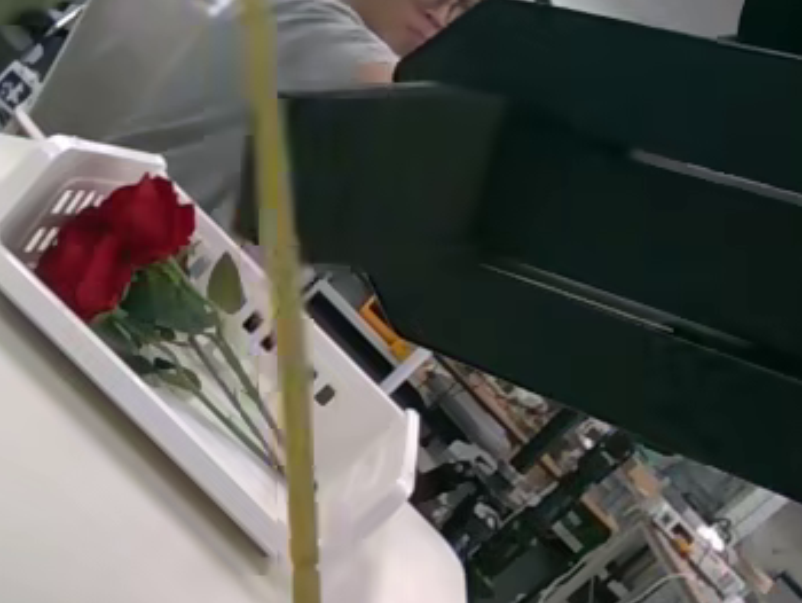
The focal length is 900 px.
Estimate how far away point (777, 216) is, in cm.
13.7
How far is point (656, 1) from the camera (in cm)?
574.2
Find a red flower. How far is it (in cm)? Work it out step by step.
Position in the image: (90, 262)
Endpoints: (88, 210), (137, 267)
Span in the image = √((137 - 88)² + (267 - 210)²) = 75 px
Actual span ≈ 5.9 cm
Depth = focal length × actual span / span in the image = 900 × 5.9 / 75 = 70.8 cm
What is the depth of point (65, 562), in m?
0.49
